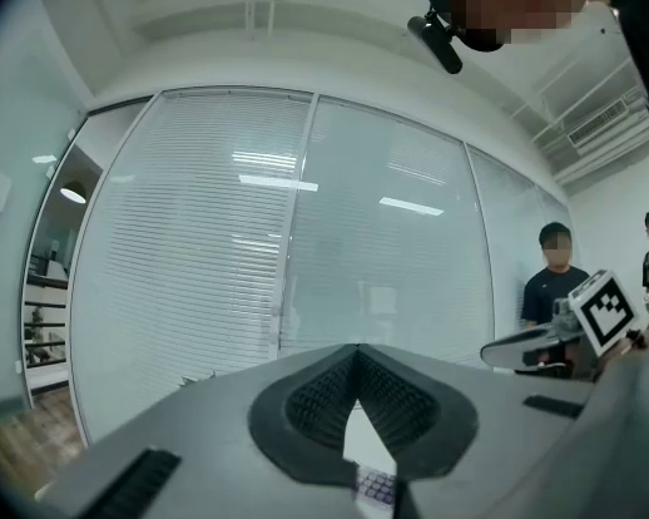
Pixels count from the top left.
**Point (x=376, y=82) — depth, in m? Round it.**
around 1.04 m

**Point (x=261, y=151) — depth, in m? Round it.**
around 0.81 m

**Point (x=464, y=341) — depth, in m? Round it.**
around 0.75 m

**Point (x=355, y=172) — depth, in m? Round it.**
around 0.84 m

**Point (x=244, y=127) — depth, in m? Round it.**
around 0.83 m

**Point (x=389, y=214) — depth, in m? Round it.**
around 0.82 m

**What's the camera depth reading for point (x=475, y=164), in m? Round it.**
around 1.01 m

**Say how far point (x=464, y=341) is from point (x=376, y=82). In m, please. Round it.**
around 1.81 m

